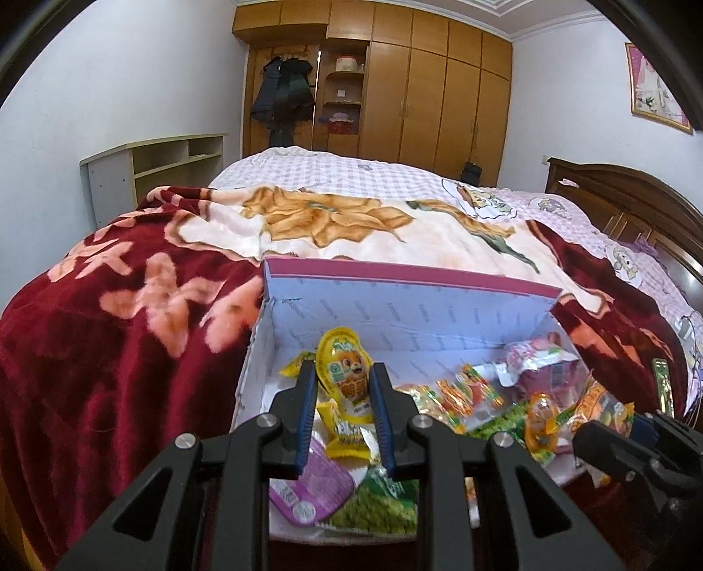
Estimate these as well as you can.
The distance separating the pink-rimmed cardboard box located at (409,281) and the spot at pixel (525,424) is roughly 5.5in.
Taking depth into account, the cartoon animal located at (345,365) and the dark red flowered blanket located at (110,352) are 8.9in apart.
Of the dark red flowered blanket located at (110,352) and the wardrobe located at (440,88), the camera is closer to the dark red flowered blanket.
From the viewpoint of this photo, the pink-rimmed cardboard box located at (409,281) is 7.8in away.
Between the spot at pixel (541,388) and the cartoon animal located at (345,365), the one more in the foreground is the cartoon animal located at (345,365).
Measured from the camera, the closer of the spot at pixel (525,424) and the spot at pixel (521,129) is the spot at pixel (525,424).
